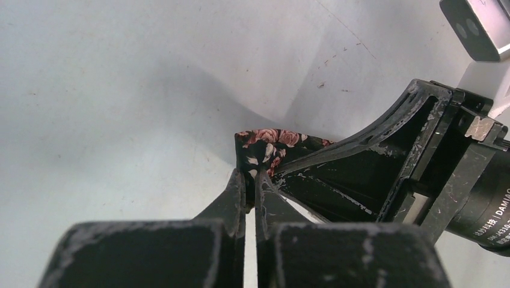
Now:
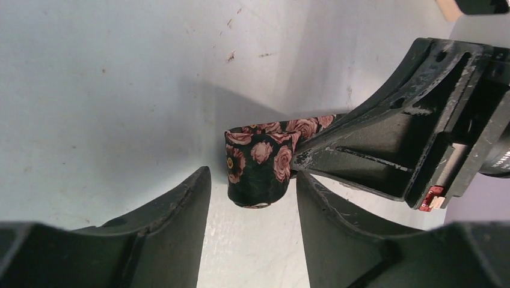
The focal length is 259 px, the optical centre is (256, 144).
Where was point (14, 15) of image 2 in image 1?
[218, 31]
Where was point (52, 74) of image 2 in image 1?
[222, 64]
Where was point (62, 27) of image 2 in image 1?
[236, 41]
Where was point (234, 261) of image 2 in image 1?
hidden
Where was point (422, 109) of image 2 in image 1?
moved
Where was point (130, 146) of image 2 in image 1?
[245, 121]
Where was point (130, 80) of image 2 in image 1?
[258, 80]
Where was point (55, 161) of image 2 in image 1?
[206, 114]
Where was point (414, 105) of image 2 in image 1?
moved
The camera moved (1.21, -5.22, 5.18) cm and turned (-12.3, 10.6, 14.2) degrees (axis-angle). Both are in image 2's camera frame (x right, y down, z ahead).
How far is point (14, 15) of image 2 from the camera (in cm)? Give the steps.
Same point in image 1: (218, 31)
Lens distortion: small
With the camera's turn undone = (218, 31) rotated by (12.3, -10.6, -14.2) degrees = (119, -30)
Parallax in x = 119 - 14 = 105 px
Pixels from centre = 119 - 256 = -137 px
Depth = (focal length * move right - pixels from centre * move ahead) / parallax = (259 * 1.21 - (-137) * 5.18) / 105 = (313.39 - (-709.66)) / 105 = 1023.05 / 105 = 9.7 cm
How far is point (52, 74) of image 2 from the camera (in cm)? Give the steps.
Same point in image 1: (222, 64)
Lens distortion: small
With the camera's turn undone = (222, 64) rotated by (12.3, -10.6, -14.2) degrees = (136, 11)
Parallax in x = 136 - 52 = 84 px
Pixels from centre = 136 - 256 = -120 px
Depth = (focal length * move right - pixels from centre * move ahead) / parallax = (259 * 1.21 - (-120) * 5.18) / 84 = (313.39 - (-621.6)) / 84 = 934.99 / 84 = 11.1 cm
